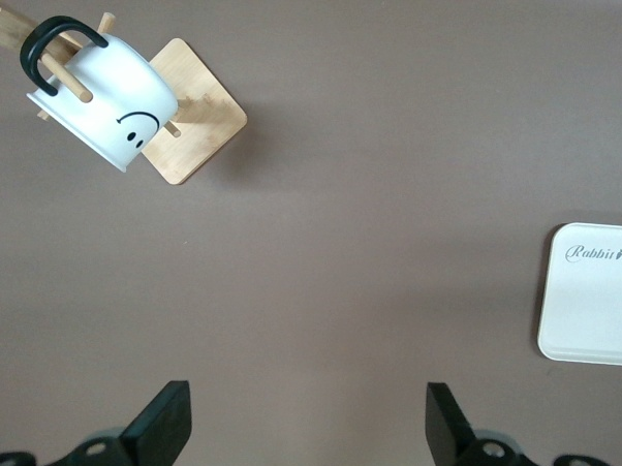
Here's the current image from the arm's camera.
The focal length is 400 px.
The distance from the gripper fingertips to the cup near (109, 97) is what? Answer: 30.9 cm
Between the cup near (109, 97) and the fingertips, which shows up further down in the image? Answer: the fingertips
